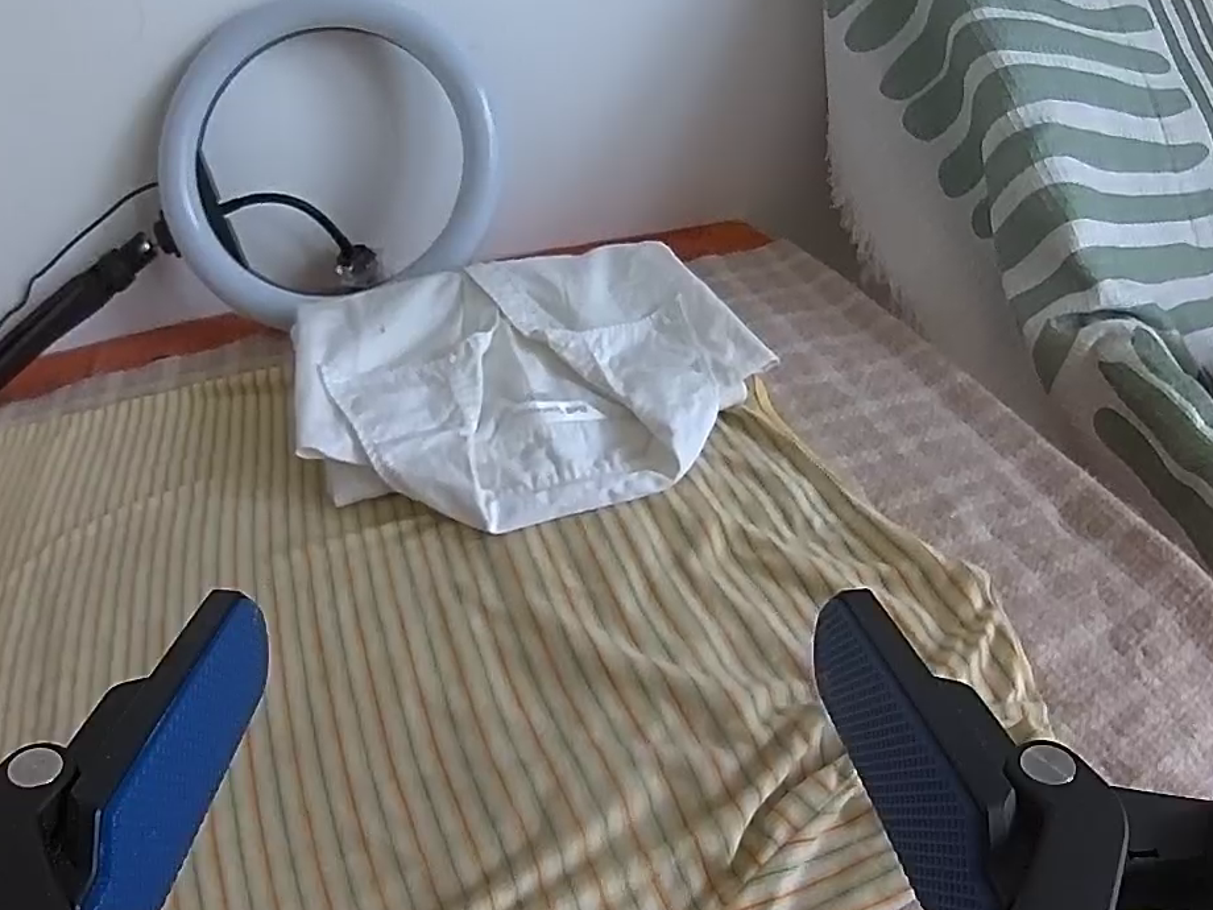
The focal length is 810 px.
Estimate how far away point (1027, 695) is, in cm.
27.7
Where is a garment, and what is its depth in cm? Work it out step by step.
Position in the image: (516, 392)
Edges: (294, 439), (760, 342)
Size in the image = sqrt((760 - 294)^2 + (439 - 342)^2) = 476 px
True size ≈ 26.3 cm
Depth = focal length * true size / size in the image = 810 * 26.3 / 476 = 44.8 cm
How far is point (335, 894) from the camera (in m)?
0.227
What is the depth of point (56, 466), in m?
0.425
